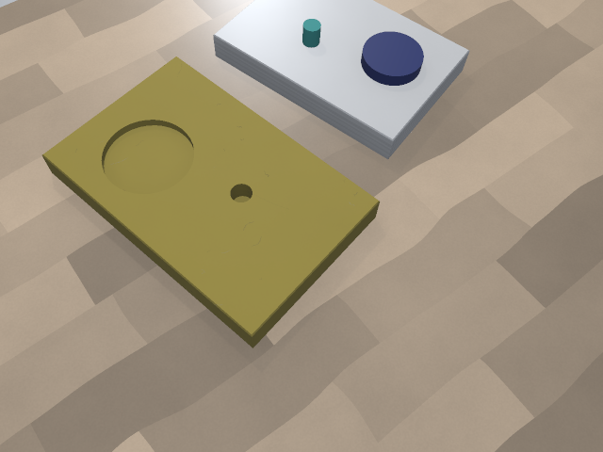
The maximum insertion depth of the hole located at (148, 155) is 0.004 meters.
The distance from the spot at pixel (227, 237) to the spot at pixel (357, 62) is 0.108 meters.
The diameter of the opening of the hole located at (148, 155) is 0.038 meters.
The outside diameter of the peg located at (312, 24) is 0.008 meters.
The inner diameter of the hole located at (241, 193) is 0.009 meters.
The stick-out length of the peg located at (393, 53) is 0.006 meters.
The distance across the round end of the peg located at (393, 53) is 0.028 meters.
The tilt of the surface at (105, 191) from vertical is 90°.
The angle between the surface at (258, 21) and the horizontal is 0°.
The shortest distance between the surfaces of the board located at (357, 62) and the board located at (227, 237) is 0.021 meters.
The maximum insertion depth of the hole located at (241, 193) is 0.009 meters.
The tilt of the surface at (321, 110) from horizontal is 90°.
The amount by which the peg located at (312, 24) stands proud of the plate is 0.010 meters.
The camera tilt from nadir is 29°.
